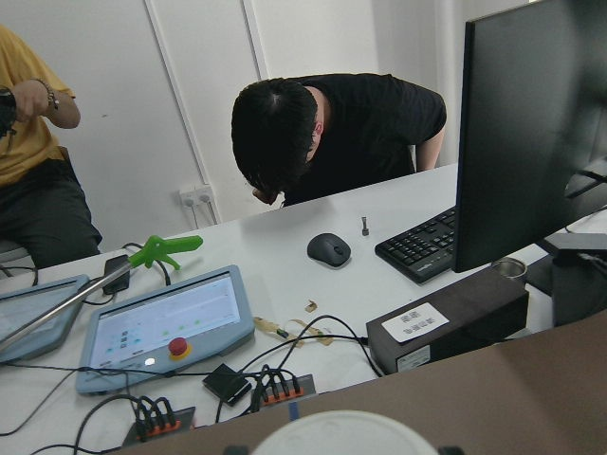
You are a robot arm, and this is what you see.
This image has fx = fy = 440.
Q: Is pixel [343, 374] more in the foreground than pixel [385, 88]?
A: yes
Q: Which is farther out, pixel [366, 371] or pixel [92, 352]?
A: Pixel [92, 352] is further away.
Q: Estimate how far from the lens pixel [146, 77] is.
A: Close to 2.057 metres.
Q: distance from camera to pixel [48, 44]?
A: About 1.911 metres from the camera.
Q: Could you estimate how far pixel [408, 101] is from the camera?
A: It's 1.098 metres away.
